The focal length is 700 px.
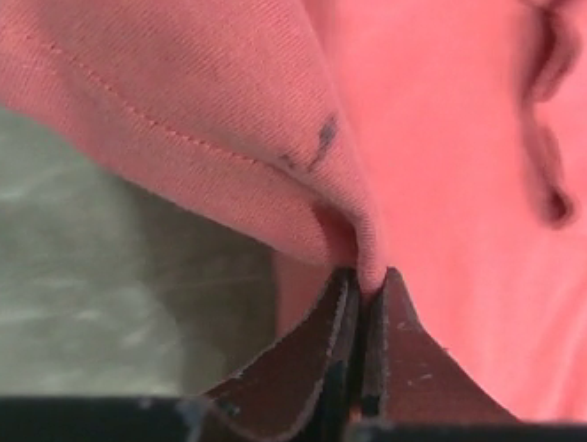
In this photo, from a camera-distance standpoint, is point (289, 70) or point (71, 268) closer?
point (289, 70)

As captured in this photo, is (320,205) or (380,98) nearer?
(320,205)

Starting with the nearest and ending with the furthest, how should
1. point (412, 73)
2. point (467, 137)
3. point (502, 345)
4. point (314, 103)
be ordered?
point (314, 103) < point (412, 73) < point (467, 137) < point (502, 345)

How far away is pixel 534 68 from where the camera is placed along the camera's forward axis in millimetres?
270

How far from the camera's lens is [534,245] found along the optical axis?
31.6 centimetres

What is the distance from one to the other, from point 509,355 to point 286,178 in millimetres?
230

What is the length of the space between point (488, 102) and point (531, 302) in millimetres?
114

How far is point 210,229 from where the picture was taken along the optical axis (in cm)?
25.2

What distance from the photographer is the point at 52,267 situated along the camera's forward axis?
0.24m

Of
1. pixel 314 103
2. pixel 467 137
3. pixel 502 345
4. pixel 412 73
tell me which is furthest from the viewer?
pixel 502 345

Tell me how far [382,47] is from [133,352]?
0.14 metres

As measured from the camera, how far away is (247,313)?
271 millimetres

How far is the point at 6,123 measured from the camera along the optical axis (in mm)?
214

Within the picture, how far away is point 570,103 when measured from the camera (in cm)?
27.2

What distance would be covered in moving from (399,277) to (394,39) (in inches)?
5.23

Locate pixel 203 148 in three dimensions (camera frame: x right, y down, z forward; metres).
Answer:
(-0.020, -0.016, 0.159)

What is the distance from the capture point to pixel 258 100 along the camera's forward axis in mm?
147

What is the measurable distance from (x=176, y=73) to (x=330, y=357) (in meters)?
0.09

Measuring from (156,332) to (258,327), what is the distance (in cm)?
3.9

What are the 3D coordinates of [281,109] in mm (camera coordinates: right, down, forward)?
(-2, -23, 146)

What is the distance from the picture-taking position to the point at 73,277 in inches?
9.46

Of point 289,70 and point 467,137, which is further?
point 467,137

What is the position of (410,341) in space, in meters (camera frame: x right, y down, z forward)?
(0.017, 0.017, 0.099)
